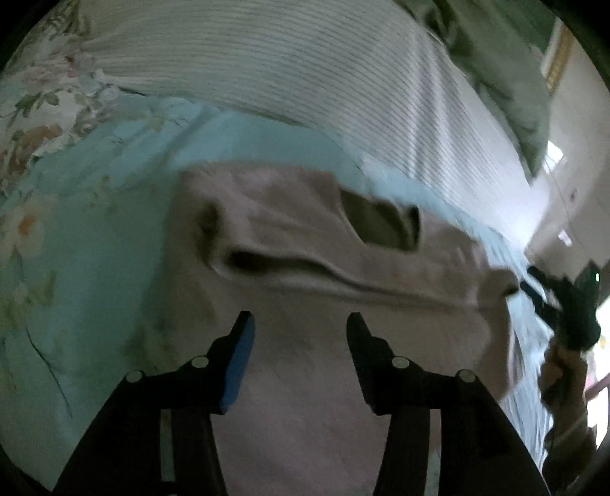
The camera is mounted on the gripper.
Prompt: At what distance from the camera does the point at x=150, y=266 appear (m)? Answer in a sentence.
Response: It's roughly 0.153 m from the lens.

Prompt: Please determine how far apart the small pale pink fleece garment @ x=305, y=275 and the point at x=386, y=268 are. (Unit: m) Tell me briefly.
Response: roughly 0.103 m

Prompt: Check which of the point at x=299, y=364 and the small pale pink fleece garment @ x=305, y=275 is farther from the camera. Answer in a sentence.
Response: My answer is the small pale pink fleece garment @ x=305, y=275.

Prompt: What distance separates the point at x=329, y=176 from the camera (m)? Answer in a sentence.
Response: It's about 0.283 m away.

